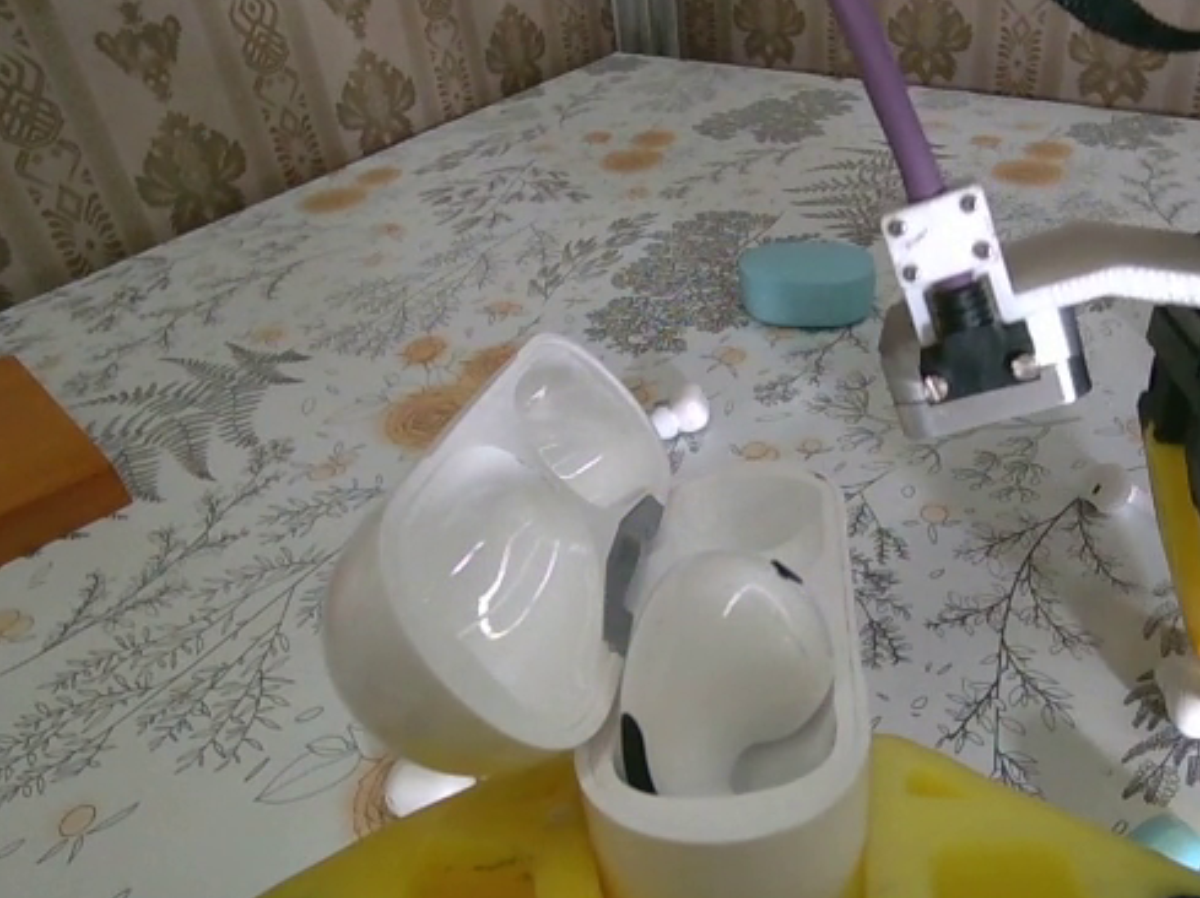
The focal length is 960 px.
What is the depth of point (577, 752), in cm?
6.7
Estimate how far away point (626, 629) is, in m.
0.077
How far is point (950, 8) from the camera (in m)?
0.710
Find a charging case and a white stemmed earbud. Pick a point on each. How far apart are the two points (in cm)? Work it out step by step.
Charging case: at (489, 590), depth: about 6.8 cm
White stemmed earbud: at (730, 675), depth: about 6.6 cm
Gap in the image plane: about 1.8 cm
Depth gap = 6.8 - 6.6 = 0.2 cm
Total distance = sqrt(gap in the image plane^2 + depth gap^2) = sqrt(1.8^2 + 0.2^2) = 1.8 cm
